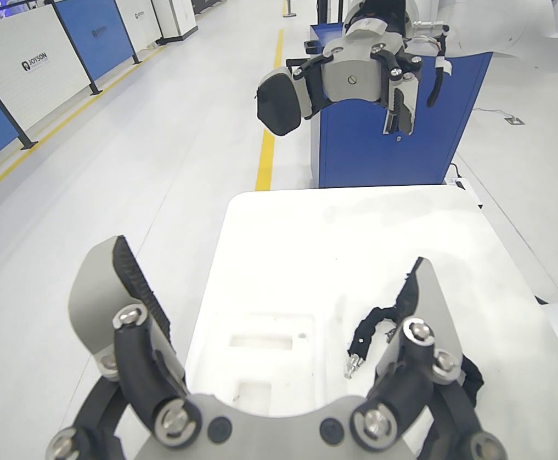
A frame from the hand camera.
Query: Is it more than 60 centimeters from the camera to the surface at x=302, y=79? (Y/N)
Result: N
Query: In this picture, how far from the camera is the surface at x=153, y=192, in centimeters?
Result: 178.6 centimeters
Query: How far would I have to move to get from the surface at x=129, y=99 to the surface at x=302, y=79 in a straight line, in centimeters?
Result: 370.6 centimeters
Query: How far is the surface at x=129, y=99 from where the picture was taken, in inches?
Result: 124.0 inches
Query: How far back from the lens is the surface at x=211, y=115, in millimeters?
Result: 2550 millimeters
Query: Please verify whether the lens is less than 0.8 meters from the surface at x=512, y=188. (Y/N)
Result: N
